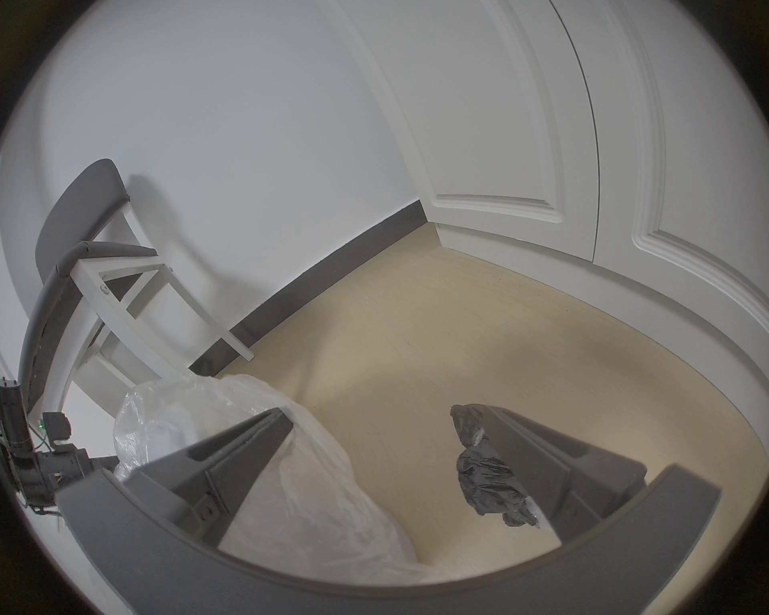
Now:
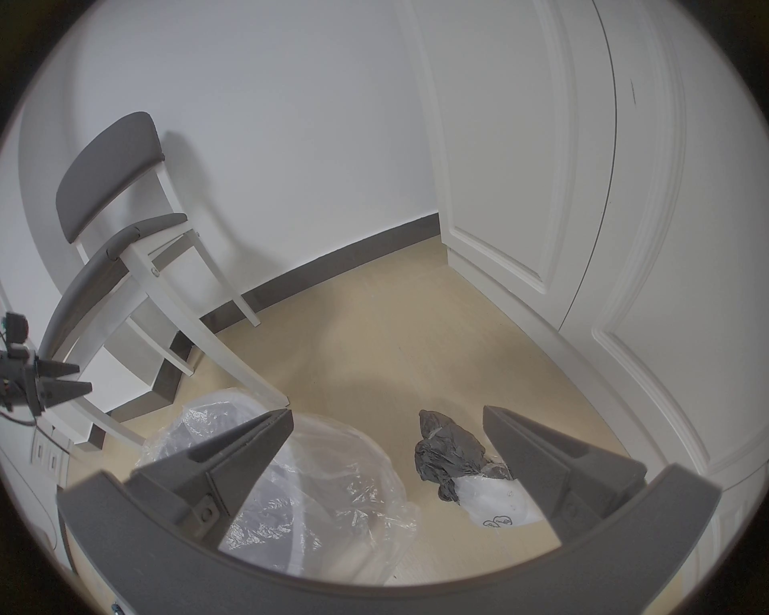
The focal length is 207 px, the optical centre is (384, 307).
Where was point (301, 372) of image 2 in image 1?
[299, 398]
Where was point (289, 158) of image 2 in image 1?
[251, 176]
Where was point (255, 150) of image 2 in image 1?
[216, 175]
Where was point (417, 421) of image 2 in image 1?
[450, 426]
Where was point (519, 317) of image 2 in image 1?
[538, 269]
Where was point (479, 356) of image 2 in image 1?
[506, 326]
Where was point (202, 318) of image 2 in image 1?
[195, 365]
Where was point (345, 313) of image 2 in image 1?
[340, 322]
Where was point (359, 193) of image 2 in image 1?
[330, 196]
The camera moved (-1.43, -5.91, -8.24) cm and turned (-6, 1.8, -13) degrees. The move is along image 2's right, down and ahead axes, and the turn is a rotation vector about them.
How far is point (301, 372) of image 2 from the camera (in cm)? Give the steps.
Same point in image 1: (299, 398)
Lens distortion: too large to triangulate
Estimated depth ≈ 47.9 cm
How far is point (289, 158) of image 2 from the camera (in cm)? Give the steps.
Same point in image 1: (251, 176)
Lens distortion: too large to triangulate
Estimated depth ≈ 48.5 cm
